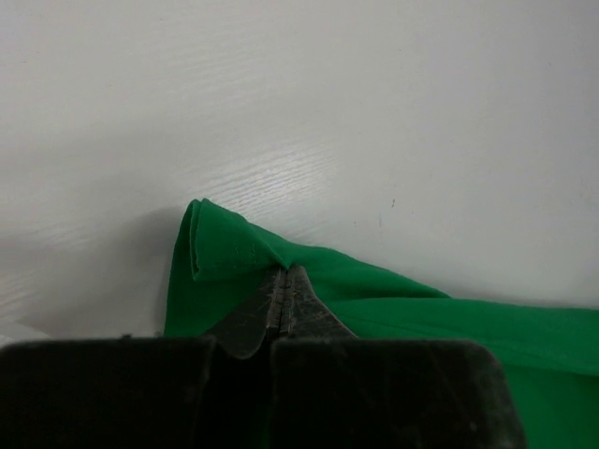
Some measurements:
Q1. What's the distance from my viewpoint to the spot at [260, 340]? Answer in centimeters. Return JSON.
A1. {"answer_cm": 7.2}

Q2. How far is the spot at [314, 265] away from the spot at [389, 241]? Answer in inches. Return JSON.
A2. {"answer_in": 2.9}

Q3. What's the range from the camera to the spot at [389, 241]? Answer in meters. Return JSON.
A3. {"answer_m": 0.260}

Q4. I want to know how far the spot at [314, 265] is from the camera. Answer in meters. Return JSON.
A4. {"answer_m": 0.212}

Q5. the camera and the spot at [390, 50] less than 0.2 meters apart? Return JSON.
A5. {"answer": false}

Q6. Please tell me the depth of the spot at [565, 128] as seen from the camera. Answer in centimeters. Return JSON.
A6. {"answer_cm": 35.7}

